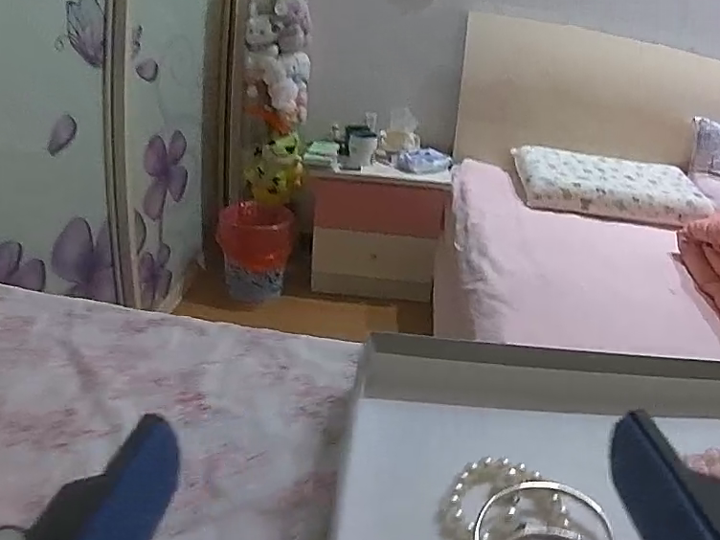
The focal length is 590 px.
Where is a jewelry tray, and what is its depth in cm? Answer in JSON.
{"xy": [433, 408], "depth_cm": 35.2}
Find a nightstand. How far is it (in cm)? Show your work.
Location: (379, 217)
Edge pixels: (370, 296), (380, 164)
Apparent size = √((380 - 370)² + (296 - 164)²) = 132 px
Real size ≈ 46.1 cm
Depth = focal length · real size / apparent size = 590 · 46.1 / 132 = 206.1 cm
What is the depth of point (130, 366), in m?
0.36
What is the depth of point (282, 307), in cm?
195.6
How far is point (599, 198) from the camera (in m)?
1.74
